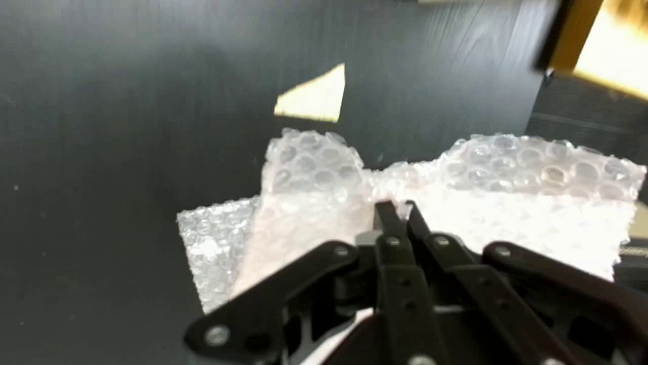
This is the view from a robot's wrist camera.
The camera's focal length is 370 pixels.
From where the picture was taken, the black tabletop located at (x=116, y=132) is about 24.7 cm away.
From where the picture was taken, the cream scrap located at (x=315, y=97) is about 27.5 cm away.
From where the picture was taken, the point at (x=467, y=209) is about 18.3 cm away.
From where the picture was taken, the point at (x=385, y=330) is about 8.0 cm away.
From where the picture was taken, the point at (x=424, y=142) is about 31.6 cm away.
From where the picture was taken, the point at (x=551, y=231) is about 18.8 cm away.
